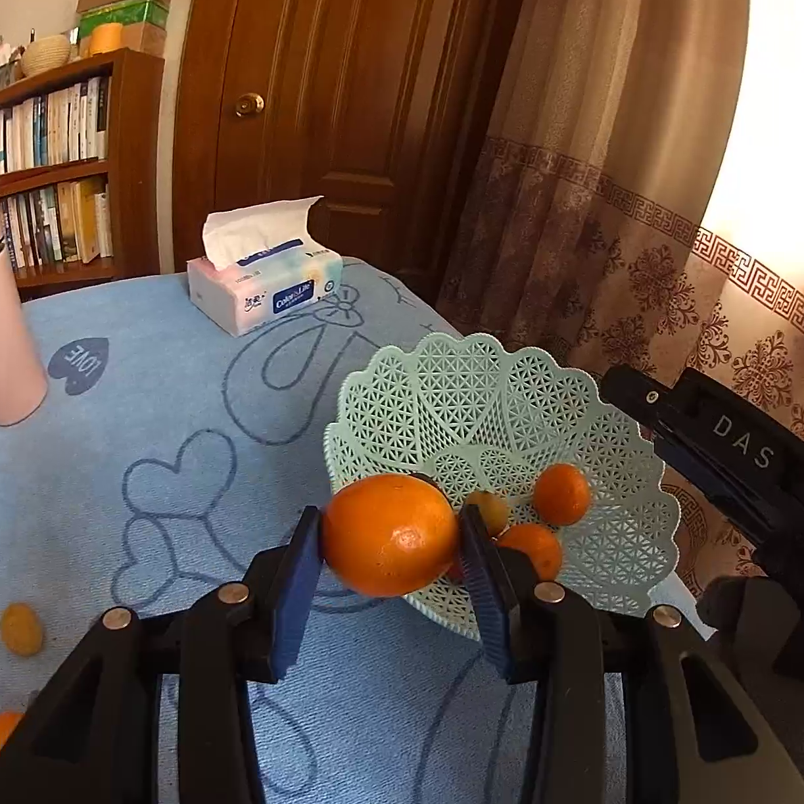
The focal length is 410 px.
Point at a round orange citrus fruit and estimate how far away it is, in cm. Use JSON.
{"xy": [389, 528], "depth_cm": 10.6}
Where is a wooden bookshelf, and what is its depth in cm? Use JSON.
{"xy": [137, 172], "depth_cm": 70.6}
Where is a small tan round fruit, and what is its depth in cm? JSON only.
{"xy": [492, 505], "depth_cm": 21.6}
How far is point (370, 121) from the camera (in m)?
0.850
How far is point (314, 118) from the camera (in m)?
0.816
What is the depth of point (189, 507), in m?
0.204
